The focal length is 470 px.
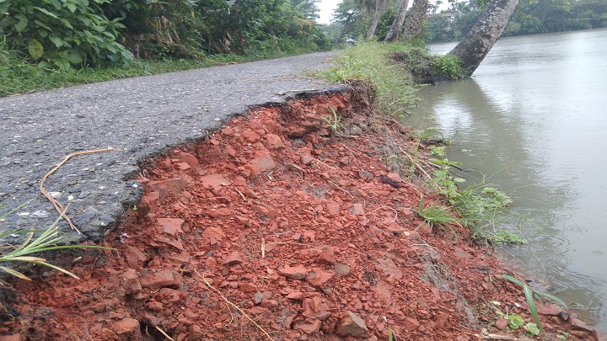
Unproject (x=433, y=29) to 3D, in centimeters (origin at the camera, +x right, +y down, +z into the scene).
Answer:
(860, -930, 3116)

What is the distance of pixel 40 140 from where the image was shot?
2.13 m

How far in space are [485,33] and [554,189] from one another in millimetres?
7531

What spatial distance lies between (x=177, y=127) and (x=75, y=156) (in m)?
0.49

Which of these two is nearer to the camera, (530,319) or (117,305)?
(117,305)

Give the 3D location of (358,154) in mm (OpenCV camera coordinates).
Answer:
(325, -94, 2777)

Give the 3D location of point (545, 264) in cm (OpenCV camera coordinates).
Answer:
(115, 45, 224)

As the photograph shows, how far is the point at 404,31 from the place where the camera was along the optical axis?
525 inches

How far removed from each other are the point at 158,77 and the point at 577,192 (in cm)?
382

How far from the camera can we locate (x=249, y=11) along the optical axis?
8453 mm

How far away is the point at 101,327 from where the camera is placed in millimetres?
1114

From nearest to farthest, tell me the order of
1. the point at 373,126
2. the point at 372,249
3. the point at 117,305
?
the point at 117,305 < the point at 372,249 < the point at 373,126

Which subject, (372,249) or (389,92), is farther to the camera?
(389,92)

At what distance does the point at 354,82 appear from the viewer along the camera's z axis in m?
3.54

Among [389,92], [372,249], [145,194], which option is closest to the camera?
[145,194]

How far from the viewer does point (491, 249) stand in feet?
7.85

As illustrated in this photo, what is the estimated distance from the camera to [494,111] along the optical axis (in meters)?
5.63

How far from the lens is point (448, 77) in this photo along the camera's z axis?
9859 millimetres

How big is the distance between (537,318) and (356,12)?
3398 centimetres

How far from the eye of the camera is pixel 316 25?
16.5 metres

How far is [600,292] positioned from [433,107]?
15.3 feet

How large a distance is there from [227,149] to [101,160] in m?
0.53
